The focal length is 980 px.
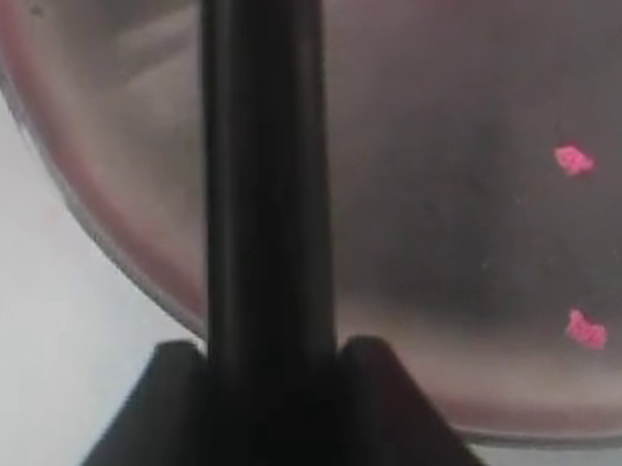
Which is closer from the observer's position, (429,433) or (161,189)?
(429,433)

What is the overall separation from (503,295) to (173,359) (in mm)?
124

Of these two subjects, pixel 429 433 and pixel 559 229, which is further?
pixel 559 229

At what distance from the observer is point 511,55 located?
8.87 inches

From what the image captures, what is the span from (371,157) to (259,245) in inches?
5.11

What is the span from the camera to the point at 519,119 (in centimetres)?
22.6

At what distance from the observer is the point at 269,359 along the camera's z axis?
0.339 ft

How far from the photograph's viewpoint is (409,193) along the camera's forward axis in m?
0.229

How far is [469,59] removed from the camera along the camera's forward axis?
8.92 inches

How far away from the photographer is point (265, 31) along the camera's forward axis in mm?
104

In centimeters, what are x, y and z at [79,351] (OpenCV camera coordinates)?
(-6.0, 3.0, 25.2)

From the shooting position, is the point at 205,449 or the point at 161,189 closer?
the point at 205,449

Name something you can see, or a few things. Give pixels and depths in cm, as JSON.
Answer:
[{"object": "black knife", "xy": [265, 131], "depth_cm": 10.4}]

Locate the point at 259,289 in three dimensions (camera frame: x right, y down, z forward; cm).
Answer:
(-0.5, 0.6, 10.3)

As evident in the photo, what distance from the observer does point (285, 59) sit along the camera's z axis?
105 mm

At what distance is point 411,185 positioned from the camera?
22.9cm

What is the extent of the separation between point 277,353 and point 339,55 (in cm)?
13.9

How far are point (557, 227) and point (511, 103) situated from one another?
0.097 ft
